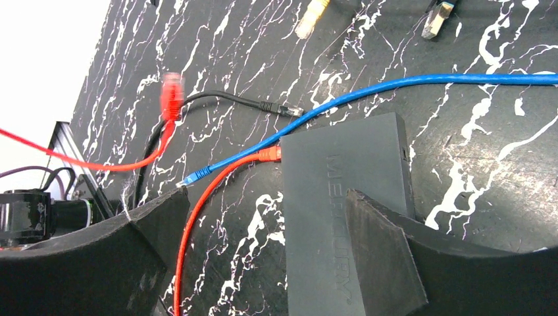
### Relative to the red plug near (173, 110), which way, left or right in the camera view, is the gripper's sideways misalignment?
right

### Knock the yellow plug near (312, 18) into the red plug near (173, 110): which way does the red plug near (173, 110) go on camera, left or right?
left

